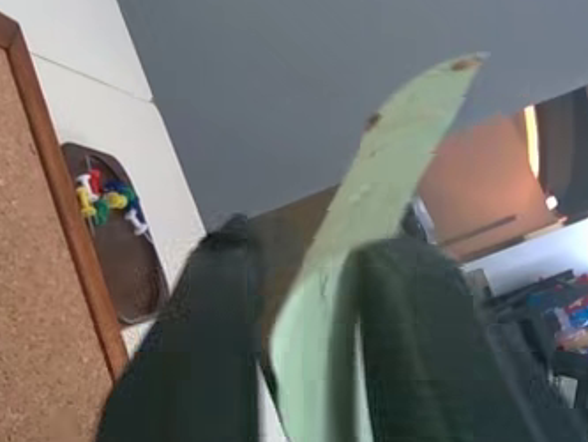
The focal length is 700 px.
| farther item, the spot at pixel column 308, row 400 vs the spot at pixel column 37, row 255 | the spot at pixel column 37, row 255 |
| the spot at pixel column 22, row 202 distance to camera | 25.9 cm |
| the spot at pixel column 22, row 202 ↔ the spot at pixel column 308, row 400 distance | 20.6 cm |
| the spot at pixel column 150, row 296 camera distance | 36.8 cm |
| the spot at pixel column 50, row 426 camera distance | 22.1 cm |
